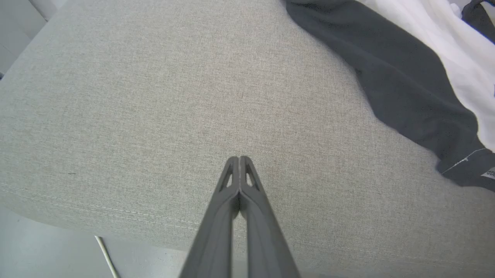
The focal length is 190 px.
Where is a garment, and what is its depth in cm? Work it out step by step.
Pixel: (416, 105)
Edges: (373, 111), (438, 56)
Size in the image = sqrt((438 - 373)^2 + (111 - 56)^2) = 85 px
True size: about 8.8 cm
Depth = focal length * true size / size in the image = 190 * 8.8 / 85 = 19.7 cm
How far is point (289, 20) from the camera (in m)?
0.262
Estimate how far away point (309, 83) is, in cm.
21.8
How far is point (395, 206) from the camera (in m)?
0.188
